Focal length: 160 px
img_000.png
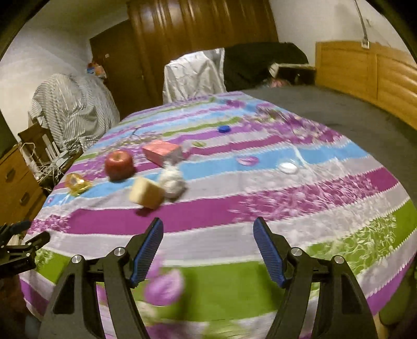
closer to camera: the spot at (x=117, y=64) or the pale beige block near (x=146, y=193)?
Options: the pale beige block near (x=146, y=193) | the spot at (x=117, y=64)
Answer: the pale beige block near (x=146, y=193)
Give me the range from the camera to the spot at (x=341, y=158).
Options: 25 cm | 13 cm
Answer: 25 cm
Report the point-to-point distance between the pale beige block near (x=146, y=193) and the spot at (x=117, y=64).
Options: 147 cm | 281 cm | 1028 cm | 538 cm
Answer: 281 cm
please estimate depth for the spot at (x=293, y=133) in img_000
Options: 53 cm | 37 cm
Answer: 37 cm
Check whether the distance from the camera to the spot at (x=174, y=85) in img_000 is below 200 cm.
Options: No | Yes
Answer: Yes
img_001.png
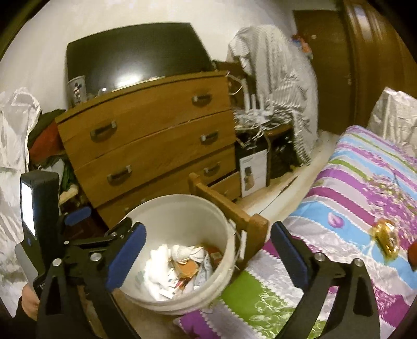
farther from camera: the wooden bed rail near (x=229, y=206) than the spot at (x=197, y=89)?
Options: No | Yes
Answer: No
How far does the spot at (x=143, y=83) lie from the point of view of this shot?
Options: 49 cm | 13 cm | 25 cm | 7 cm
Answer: 49 cm
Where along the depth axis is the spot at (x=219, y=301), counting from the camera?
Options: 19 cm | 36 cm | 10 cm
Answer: 19 cm
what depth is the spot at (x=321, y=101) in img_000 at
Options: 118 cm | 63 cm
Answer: 63 cm
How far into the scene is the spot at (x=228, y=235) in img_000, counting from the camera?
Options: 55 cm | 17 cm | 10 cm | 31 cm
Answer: 17 cm
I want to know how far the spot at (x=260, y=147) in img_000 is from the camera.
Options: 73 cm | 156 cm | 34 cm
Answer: 34 cm
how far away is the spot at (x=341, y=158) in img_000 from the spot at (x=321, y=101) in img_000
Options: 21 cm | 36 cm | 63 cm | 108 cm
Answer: 63 cm
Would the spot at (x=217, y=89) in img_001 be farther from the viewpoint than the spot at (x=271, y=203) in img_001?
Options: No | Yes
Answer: No
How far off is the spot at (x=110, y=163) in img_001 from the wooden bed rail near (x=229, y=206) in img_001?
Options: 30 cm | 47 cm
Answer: 47 cm
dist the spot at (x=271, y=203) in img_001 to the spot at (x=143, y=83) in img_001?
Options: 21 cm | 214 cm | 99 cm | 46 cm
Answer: 99 cm
